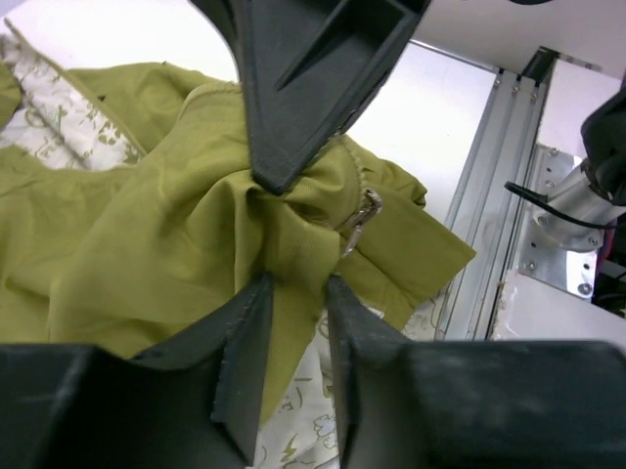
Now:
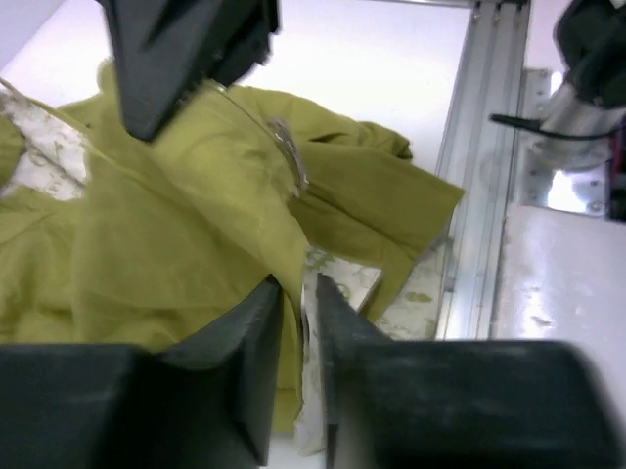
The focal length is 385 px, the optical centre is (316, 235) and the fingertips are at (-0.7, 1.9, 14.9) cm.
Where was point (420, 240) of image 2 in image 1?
[423, 291]
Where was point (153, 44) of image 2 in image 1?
[290, 84]
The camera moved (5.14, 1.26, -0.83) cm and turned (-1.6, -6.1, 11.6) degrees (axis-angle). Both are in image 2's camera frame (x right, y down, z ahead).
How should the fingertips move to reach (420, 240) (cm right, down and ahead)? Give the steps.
Same point in image 1: (423, 291)
Lens distortion: small
Corrected for the turn = (423, 291) rotated by (1.6, 6.1, -11.6) degrees = (476, 254)
Shift in x = 476 − 420 = 56 px
Pixels from centre = 476 − 316 = 160 px
Depth = (focal length × move right − pixels from centre × move ahead) ÷ shift = (385 × 5.14 − 160 × (-0.83)) ÷ 56 = (1978.9 − (-132.8)) ÷ 56 = 2111.7 ÷ 56 = 37.7 cm
Right of the camera = (x − centre x) × depth ÷ focal length = (420 − 316) × 37.7 ÷ 385 = 10.2 cm
Down from the camera = (y − centre y) × depth ÷ focal length = (240 − 235) × 37.7 ÷ 385 = 0.5 cm
From the fingertips = (right, down, depth) − fingertips = (10.2, 0.5, 37.7) − (-0.7, 1.9, 14.9) = (10.9, -1.4, 22.8) cm
If I closed now, would that point be between the fingertips? no
